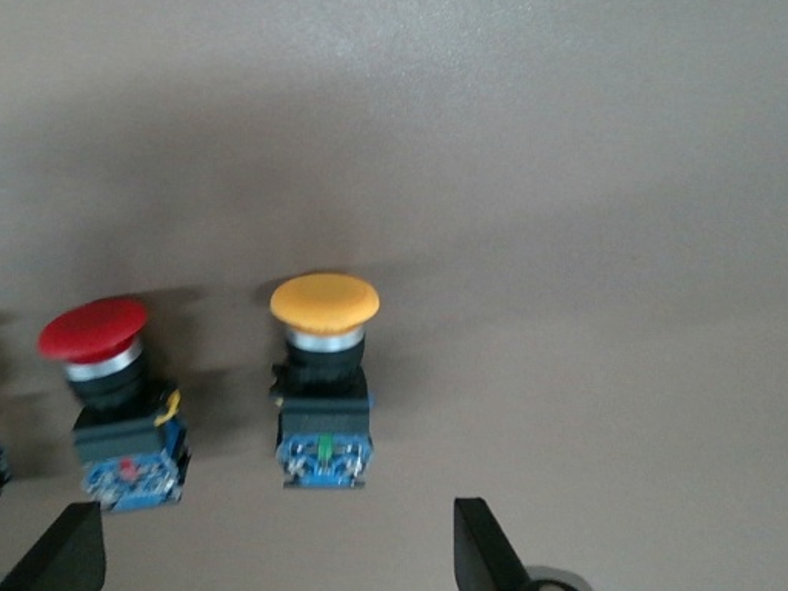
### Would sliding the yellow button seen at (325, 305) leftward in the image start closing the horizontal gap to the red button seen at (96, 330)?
yes

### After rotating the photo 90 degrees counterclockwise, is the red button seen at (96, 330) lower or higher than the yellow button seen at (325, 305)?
lower

